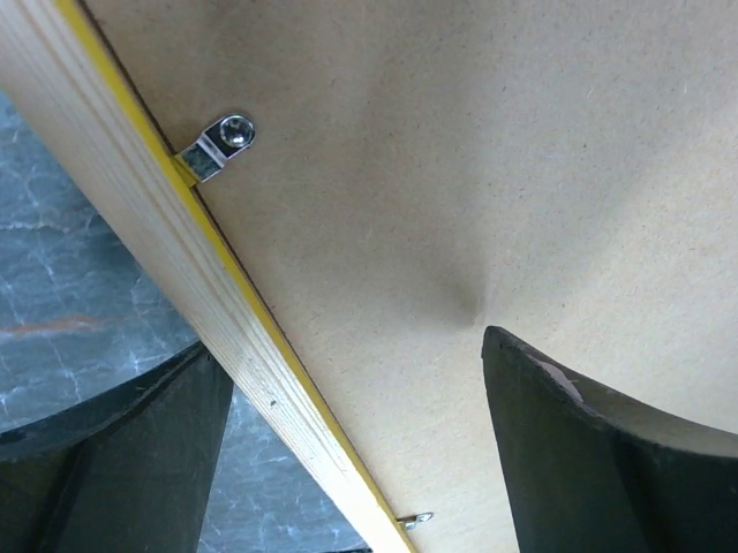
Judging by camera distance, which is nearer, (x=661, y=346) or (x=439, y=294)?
(x=439, y=294)

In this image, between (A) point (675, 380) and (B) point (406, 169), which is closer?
(B) point (406, 169)

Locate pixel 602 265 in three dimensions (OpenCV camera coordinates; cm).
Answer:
(7.2, -0.3, 15.4)

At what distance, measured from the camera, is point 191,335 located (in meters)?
0.15

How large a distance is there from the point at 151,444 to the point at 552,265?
11.7cm

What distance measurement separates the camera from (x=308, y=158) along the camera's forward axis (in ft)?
0.36

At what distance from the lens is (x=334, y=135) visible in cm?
10.9

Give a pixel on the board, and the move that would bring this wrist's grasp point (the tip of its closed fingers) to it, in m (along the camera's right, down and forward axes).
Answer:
(512, 150), offset (0.038, -0.050, -0.028)

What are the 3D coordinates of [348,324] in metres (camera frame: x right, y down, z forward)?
(-0.006, 0.014, 0.146)

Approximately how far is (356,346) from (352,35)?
88 millimetres

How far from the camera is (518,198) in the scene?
131 mm

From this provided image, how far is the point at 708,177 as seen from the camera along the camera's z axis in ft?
0.46

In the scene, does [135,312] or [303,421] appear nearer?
[135,312]

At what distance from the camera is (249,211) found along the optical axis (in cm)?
11.6

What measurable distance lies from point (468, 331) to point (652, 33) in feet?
0.30

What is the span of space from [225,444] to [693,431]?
0.15 meters

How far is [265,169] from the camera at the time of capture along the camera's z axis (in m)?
0.11

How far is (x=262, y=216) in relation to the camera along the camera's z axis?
117 millimetres
